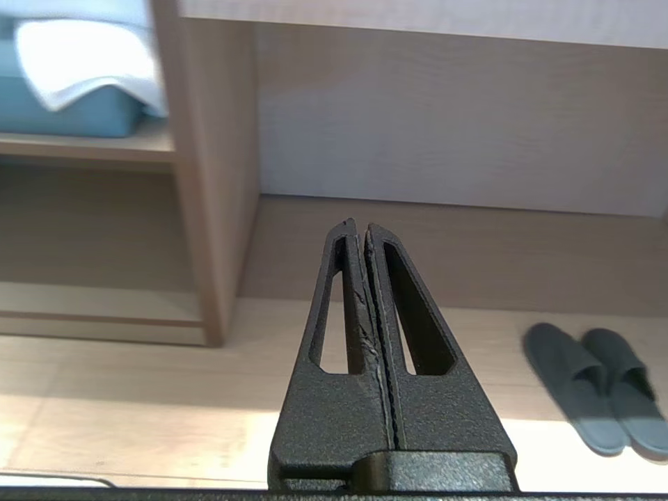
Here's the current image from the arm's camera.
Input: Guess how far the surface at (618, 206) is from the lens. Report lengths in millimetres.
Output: 1264
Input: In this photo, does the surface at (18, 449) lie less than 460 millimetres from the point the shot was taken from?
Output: no
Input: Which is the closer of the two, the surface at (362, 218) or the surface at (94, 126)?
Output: surface at (94, 126)
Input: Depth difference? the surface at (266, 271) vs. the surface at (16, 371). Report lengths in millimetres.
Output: 234
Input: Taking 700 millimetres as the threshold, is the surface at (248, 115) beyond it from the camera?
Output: yes
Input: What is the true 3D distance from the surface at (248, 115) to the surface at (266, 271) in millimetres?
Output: 348
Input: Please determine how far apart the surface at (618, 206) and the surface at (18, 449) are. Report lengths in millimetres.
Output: 1483
